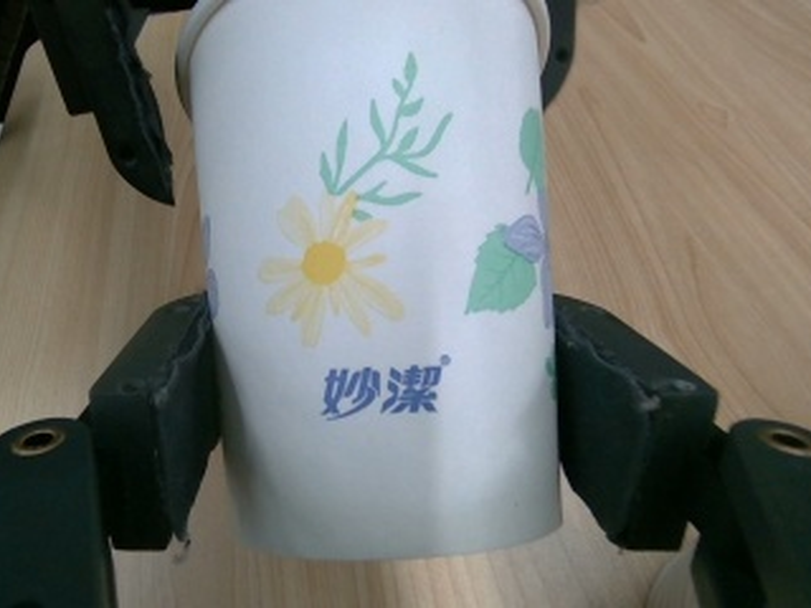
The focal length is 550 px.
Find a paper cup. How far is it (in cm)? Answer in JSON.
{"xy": [363, 100], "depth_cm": 6.5}
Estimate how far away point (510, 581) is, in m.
0.178
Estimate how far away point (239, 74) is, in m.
0.071
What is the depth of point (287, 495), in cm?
7.2
